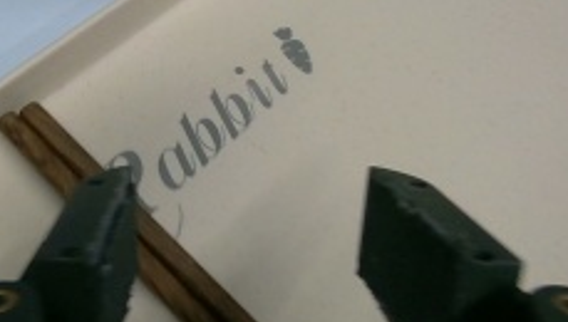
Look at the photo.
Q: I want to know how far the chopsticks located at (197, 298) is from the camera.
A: 0.141 metres.
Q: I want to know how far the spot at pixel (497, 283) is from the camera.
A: 0.075 metres.
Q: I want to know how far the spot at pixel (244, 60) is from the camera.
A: 0.187 metres.
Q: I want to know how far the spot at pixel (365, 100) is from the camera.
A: 0.189 metres.
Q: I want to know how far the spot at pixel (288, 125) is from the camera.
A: 0.178 metres.
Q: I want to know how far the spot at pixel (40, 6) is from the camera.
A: 0.182 metres.
